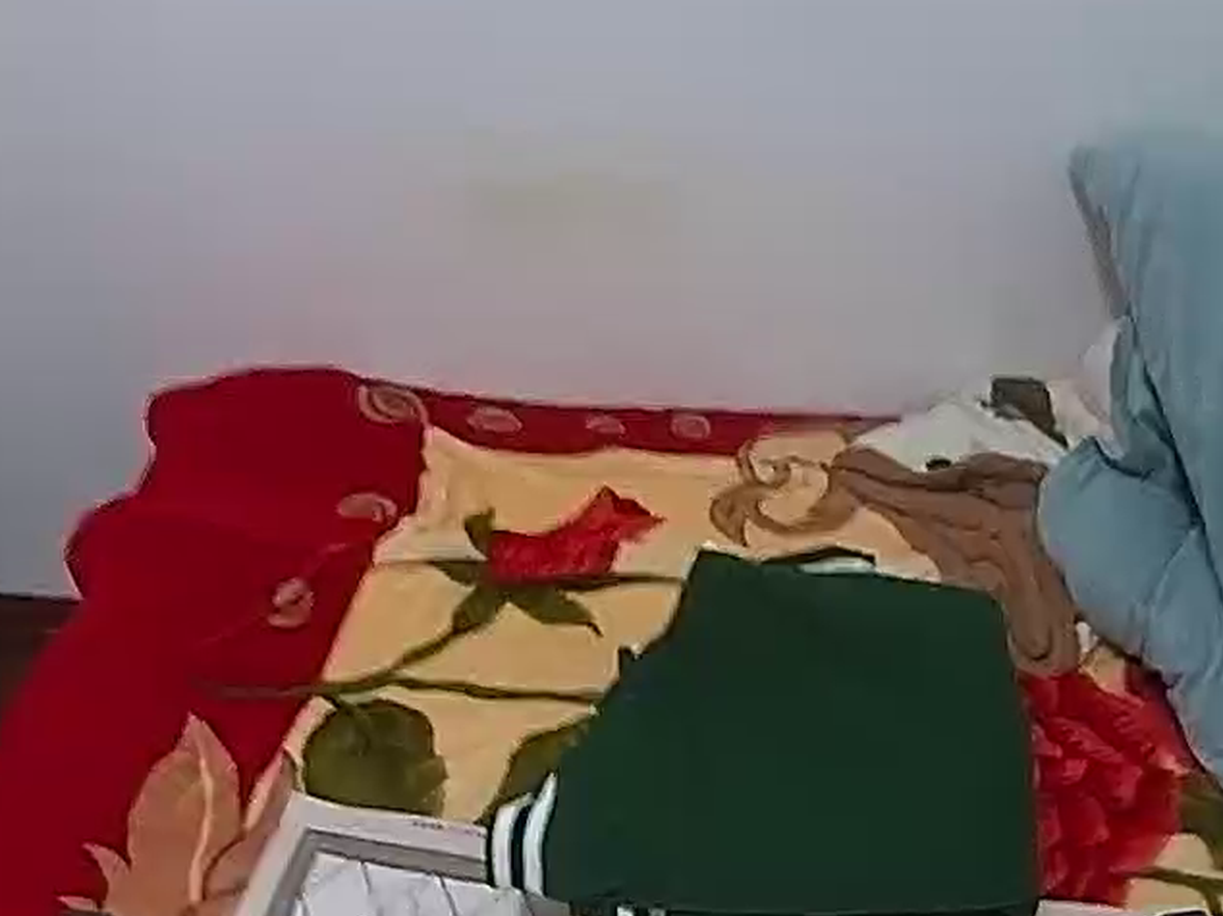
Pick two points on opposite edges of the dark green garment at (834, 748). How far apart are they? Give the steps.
Actual size ≈ 36.7 cm
Endpoints: (573, 748), (1029, 748)
Size in pixels = 1029 - 573 = 456 px
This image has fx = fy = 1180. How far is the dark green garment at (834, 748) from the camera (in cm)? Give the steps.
Depth = focal length × actual size / size in pixels = 1180 × 36.7 / 456 = 95.0 cm
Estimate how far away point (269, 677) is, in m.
1.062
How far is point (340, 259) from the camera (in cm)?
135.2
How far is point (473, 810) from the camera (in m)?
0.945
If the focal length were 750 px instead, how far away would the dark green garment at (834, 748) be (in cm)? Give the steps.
Depth = focal length × actual size / size in pixels = 750 × 36.7 / 456 = 60.4 cm
